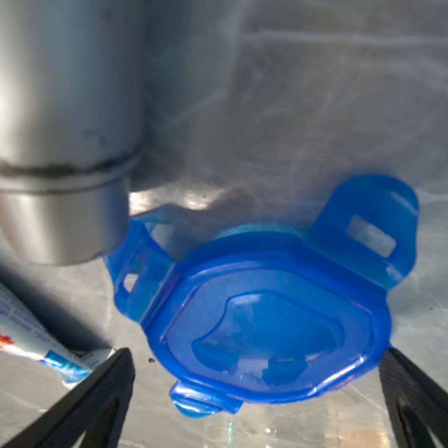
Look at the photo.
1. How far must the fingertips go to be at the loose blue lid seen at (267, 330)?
13 mm.
